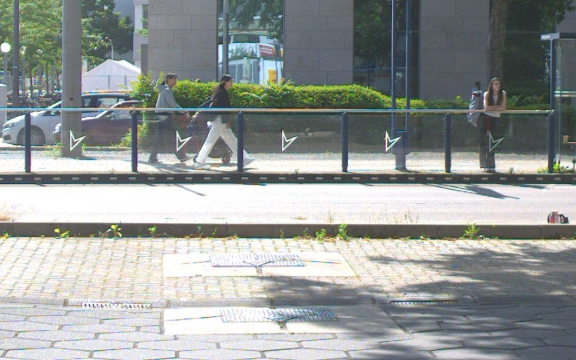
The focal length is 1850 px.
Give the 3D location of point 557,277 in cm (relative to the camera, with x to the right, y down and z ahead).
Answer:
(219, 79, 1509)

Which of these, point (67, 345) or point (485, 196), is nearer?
point (67, 345)

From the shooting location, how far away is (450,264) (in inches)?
627

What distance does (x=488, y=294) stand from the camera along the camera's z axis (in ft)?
46.3

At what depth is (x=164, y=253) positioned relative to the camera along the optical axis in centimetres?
1660

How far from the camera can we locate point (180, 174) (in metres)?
31.0

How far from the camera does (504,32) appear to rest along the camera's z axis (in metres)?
68.1

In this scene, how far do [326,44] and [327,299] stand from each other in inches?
2140

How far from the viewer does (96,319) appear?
12.7 m

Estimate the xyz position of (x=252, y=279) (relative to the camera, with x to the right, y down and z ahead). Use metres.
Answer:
(-0.29, 0.79, 14.83)

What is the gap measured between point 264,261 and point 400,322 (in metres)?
2.99

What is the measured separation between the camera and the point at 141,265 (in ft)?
51.6

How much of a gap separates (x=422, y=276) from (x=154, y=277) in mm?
2181

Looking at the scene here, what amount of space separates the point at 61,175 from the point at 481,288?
17.3 m

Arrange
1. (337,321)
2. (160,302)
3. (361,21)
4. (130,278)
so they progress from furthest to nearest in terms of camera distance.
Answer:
(361,21)
(130,278)
(160,302)
(337,321)

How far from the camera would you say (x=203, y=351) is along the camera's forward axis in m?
11.1

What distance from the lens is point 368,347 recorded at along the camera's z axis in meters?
11.4

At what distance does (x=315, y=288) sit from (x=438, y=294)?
101 centimetres

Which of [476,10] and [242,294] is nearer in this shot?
[242,294]

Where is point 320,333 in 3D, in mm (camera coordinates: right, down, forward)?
(211, 988, 12035)

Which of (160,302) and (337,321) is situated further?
(160,302)

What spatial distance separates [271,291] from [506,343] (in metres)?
3.19

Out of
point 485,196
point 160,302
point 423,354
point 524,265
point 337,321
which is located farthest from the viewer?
point 485,196
